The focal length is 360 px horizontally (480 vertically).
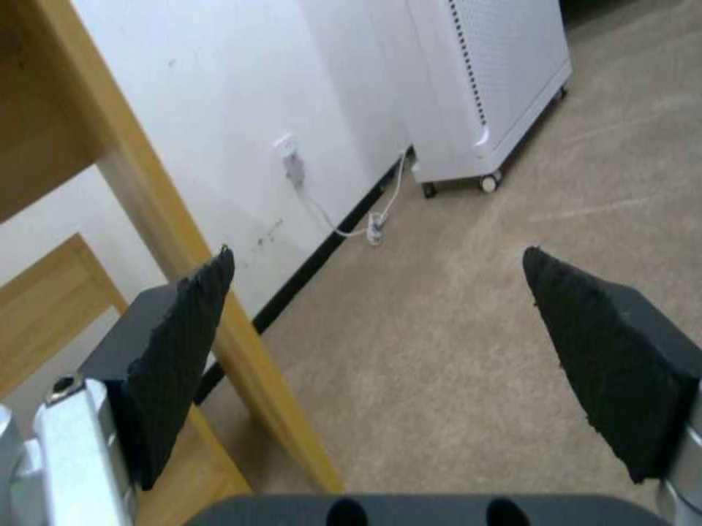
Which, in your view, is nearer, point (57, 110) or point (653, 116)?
point (57, 110)

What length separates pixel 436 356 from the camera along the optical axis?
0.788 metres

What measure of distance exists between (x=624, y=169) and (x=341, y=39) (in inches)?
40.27

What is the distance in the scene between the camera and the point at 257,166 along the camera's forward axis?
4.041 feet

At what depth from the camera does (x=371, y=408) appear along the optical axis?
2.547 feet

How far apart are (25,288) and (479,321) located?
2.605 ft

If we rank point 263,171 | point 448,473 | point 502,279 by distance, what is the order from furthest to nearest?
point 263,171
point 502,279
point 448,473

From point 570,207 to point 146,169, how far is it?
0.949 metres

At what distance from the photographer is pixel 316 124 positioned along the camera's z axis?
1.355m

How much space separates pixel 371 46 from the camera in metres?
1.502

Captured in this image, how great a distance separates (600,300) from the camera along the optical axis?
0.293 feet

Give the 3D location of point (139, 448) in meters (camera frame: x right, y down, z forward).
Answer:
(-0.047, 0.031, 0.078)

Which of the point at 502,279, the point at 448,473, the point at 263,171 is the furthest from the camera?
the point at 263,171

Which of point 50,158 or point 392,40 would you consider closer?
point 50,158

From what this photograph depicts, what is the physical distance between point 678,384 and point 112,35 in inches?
49.91

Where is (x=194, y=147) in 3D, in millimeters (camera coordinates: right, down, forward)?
(-494, -269, 1116)

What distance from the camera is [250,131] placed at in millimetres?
1215

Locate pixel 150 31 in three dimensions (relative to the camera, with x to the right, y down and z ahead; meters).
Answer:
(-0.590, -0.507, 1.034)

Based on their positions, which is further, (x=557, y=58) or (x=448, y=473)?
(x=557, y=58)

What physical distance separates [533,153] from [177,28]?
118.5 cm

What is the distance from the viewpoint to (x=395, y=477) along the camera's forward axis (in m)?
0.634

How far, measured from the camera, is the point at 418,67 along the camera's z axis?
1.034m

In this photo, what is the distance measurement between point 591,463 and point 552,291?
521 mm
